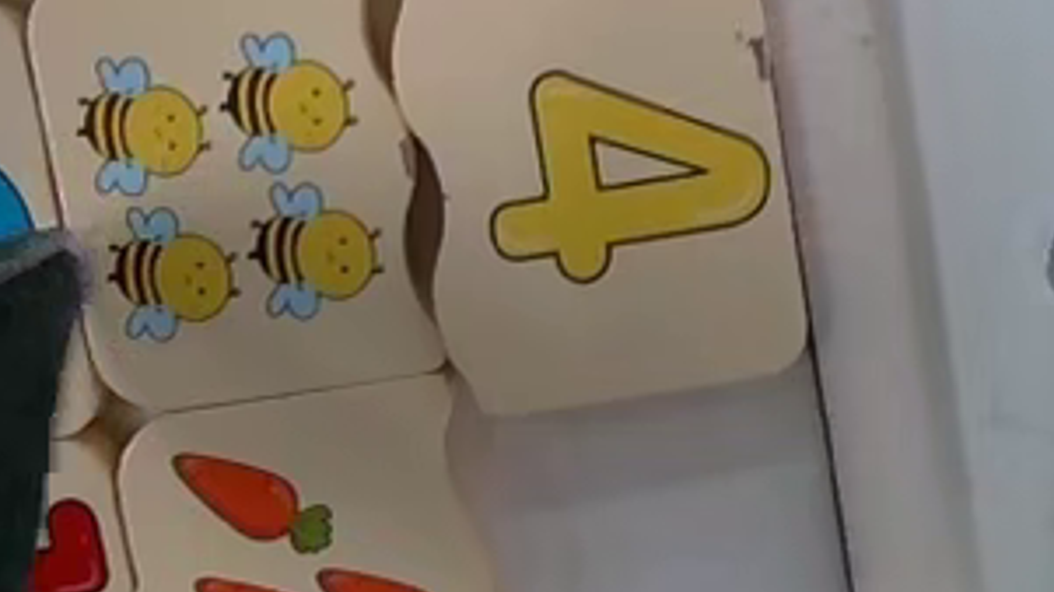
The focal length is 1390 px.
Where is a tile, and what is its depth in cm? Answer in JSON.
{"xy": [586, 68], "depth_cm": 10.7}
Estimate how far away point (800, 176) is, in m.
0.107
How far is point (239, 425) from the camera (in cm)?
11.3
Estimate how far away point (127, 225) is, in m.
0.111
